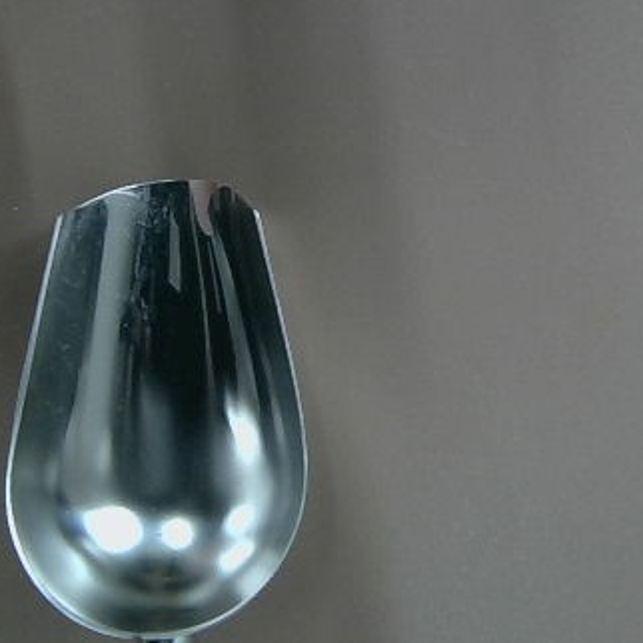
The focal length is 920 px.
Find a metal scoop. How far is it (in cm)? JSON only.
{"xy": [158, 466], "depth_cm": 30.2}
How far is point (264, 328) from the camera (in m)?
0.32
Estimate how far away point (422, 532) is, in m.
0.33
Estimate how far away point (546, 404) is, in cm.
33.3
